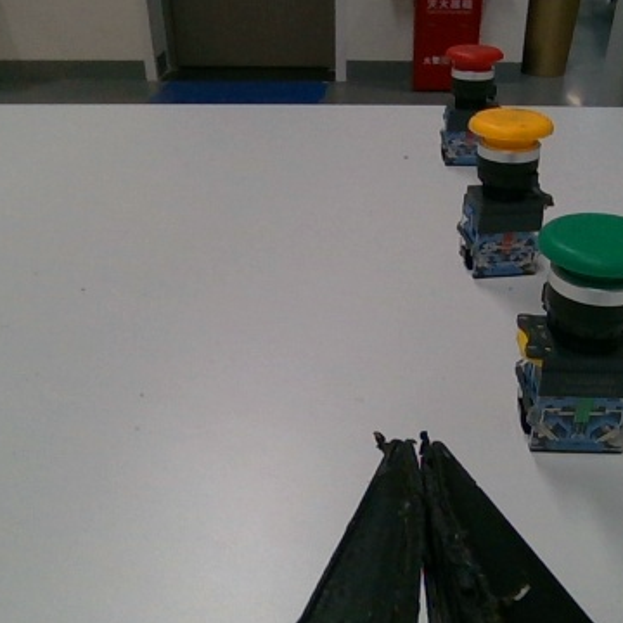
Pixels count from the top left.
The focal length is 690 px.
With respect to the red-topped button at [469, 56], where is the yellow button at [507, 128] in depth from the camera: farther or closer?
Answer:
closer
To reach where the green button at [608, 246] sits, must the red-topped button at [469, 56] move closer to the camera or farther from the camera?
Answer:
closer
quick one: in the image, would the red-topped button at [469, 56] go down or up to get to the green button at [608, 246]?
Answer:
down
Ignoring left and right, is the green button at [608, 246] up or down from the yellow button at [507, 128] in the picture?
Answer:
down
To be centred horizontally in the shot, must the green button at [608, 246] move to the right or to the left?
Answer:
left
